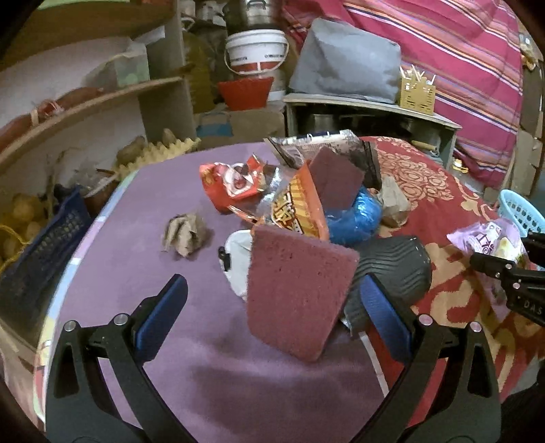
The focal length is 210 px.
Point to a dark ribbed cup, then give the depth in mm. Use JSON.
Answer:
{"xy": [392, 269], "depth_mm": 120}

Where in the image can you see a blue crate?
(37, 245)

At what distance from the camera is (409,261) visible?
0.396 feet

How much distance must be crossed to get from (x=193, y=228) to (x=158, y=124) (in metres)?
0.760

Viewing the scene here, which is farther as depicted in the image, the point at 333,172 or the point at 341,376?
the point at 333,172

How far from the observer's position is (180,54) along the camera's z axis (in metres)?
0.526

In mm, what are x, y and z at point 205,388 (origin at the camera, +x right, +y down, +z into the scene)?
(-48, 122, 106)

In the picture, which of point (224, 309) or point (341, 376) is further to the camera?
point (224, 309)

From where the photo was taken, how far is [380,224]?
0.224 metres

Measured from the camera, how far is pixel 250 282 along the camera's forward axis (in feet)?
0.419

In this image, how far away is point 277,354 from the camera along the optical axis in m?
0.128

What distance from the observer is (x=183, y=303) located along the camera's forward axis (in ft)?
0.327

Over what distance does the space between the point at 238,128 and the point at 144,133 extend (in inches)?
17.60

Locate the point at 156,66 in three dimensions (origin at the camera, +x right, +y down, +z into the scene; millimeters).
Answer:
(-440, -568, 549)

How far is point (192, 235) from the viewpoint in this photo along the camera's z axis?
0.206 meters

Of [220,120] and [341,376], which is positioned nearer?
[341,376]

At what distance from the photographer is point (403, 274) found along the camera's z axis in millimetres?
117

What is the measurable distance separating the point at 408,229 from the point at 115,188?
0.627 m

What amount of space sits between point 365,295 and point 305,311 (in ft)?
0.117
